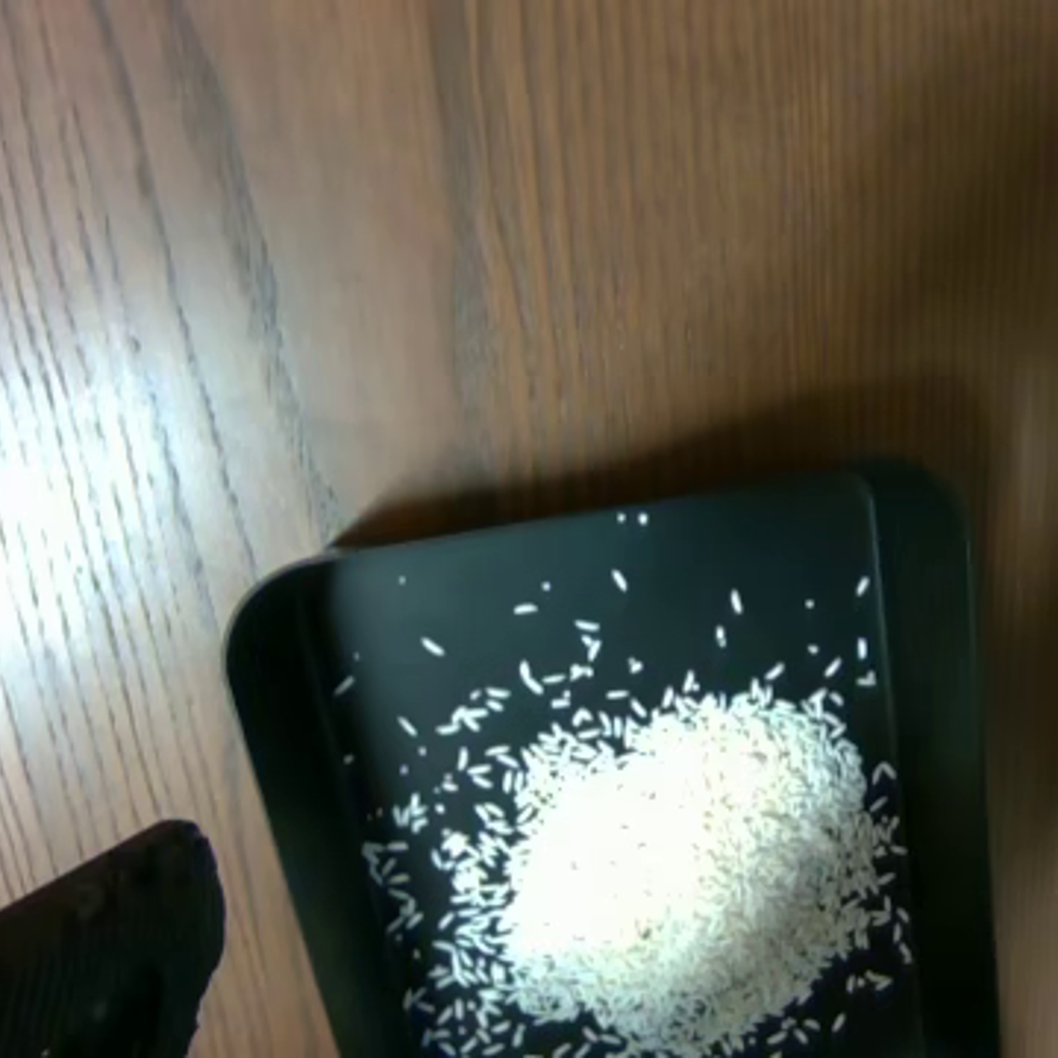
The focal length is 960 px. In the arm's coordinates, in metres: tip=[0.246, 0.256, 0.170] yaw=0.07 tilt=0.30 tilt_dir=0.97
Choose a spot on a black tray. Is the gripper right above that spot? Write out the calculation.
Black tray: pixel (780, 542)
Where the gripper would land: (526, 507)
Gap right in the picture ≈ 0.073 m
Gap up in the picture ≈ -0.012 m
Picture right, in the arm's axes = (cos(yaw), sin(yaw)) = (cos(0.07), sin(0.07)) = (0.998, 0.070)
Picture up, in the arm's axes = (-sin(yaw), cos(yaw)) = (-0.070, 0.998)
Move = gap right · picture right + gap up · picture up = 0.073 · (0.998, 0.070) + (-0.012) · (-0.070, 0.998) = (0.074, -0.007) m
Target = tip + move = (0.246, 0.256) + (0.074, -0.007) = (0.320, 0.249) m
Length of the move = √(0.074² + (-0.007)²) = 0.074 m
Lined up (within 0.02 m)? 0.074 ≥ 0.02, so no
